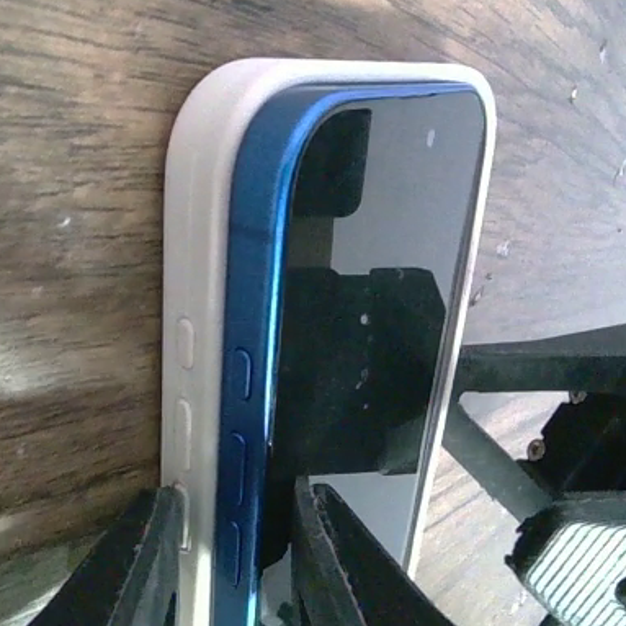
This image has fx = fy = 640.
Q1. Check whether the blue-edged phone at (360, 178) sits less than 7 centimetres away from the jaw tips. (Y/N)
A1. Y

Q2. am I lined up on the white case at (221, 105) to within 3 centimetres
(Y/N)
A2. N

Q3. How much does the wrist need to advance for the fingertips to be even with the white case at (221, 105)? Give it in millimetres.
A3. Something like 8 millimetres.

